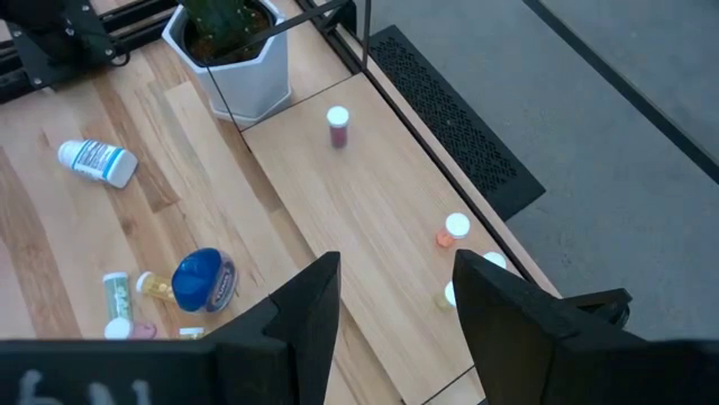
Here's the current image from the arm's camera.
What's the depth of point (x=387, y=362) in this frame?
Point (x=387, y=362) sits about 39.9 cm away.
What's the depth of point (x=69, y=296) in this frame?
Point (x=69, y=296) sits about 45.6 cm away.
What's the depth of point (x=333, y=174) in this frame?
Point (x=333, y=174) sits about 47.7 cm away.
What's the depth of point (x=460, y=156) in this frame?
Point (x=460, y=156) sits about 85.9 cm away.
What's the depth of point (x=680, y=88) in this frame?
Point (x=680, y=88) sits about 167.9 cm away.
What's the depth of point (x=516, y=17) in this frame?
Point (x=516, y=17) sits about 182.1 cm away.
